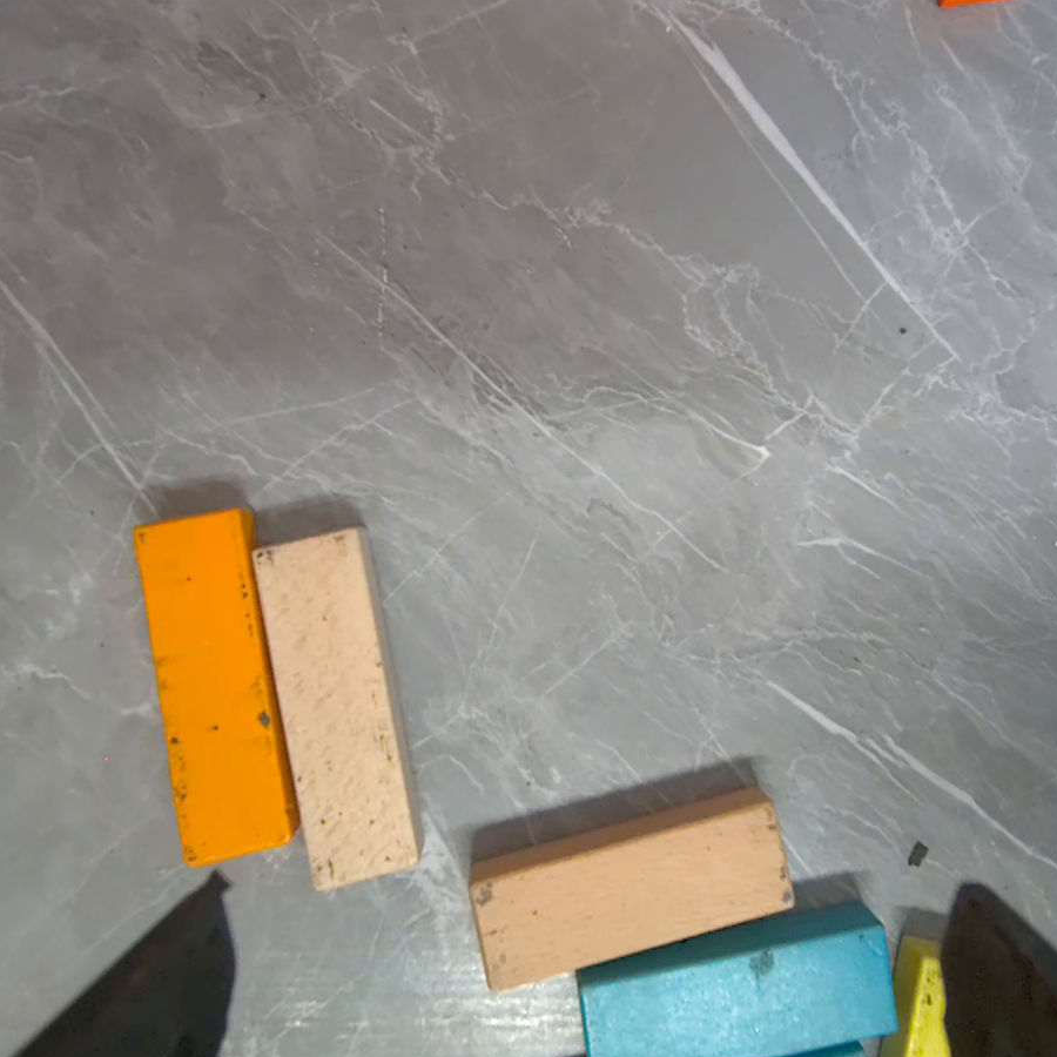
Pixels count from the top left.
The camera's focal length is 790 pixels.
Question: How wide is the pale tan block near (317, 581), so I know how far to open the claw? In centimetres, please.
Answer: about 2.9 cm

Question: distance from camera to the pale tan block near (317, 581)? In centimetres, please.
Answer: about 21.6 cm

